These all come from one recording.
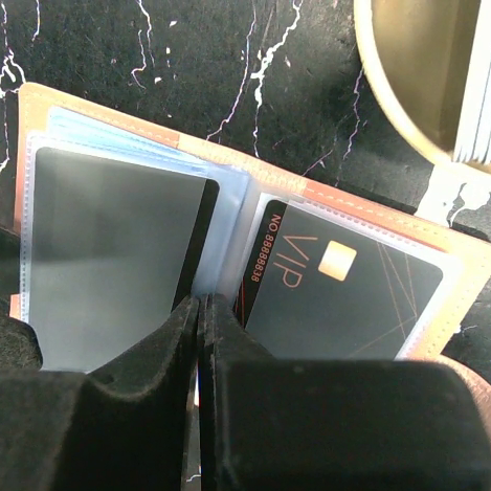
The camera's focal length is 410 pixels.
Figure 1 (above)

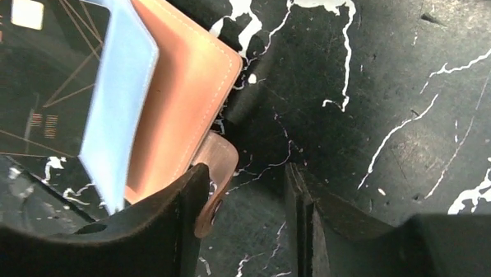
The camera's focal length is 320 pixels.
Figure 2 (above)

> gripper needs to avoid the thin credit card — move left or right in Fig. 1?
left
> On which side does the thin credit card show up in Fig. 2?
left
